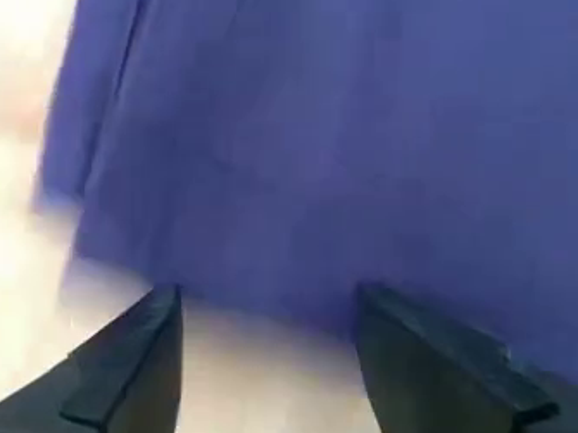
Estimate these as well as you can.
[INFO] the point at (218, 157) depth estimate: 5 inches
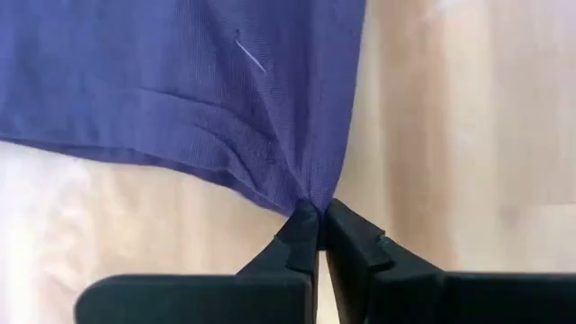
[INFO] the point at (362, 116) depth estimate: 5 inches
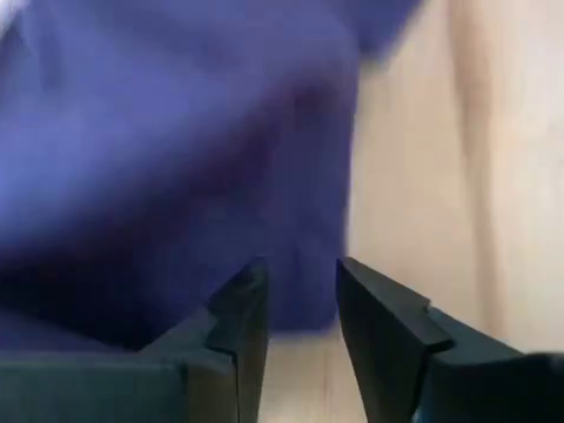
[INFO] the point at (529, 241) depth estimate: 5 inches
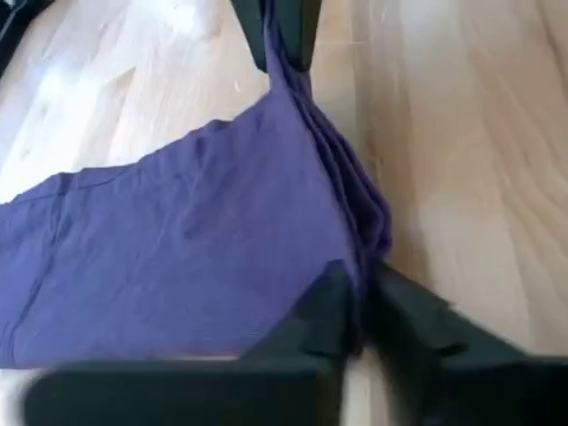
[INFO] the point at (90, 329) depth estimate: 8 inches
